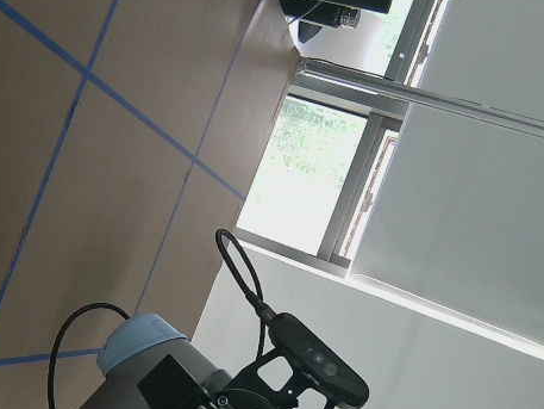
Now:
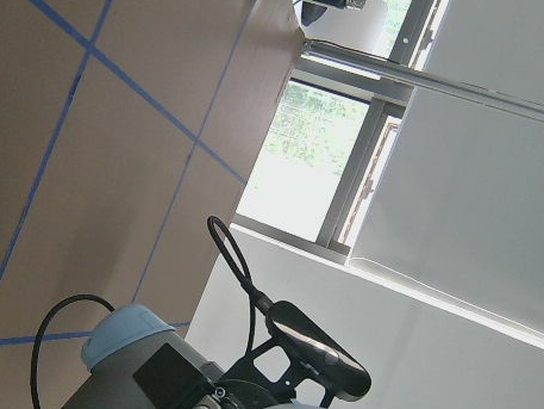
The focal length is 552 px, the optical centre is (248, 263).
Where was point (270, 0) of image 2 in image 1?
[265, 21]
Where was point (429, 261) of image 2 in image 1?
[429, 273]
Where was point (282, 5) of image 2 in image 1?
[277, 25]
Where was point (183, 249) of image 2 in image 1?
[183, 266]
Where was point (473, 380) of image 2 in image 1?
[476, 393]
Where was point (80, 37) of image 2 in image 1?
[76, 64]
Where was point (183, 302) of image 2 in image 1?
[184, 318]
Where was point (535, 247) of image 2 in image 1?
[535, 258]
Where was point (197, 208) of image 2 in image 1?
[196, 224]
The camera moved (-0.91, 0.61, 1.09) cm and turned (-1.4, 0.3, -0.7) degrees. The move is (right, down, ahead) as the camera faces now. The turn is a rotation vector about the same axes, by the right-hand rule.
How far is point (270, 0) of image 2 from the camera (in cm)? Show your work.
Match in image 1: (265, 21)
Lens distortion: small
Corrected for the turn = (265, 21) rotated by (1.4, -0.3, 0.7) degrees = (265, 5)
Shift in x = 265 - 270 = -5 px, too small to triangulate
Depth ≈ 114.2 cm
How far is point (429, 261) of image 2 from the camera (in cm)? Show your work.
Match in image 1: (429, 273)
Lens distortion: small
Corrected for the turn = (429, 273) rotated by (1.4, -0.3, 0.7) degrees = (426, 262)
Shift in x = 426 - 429 = -3 px, too small to triangulate
Depth ≈ 249.0 cm
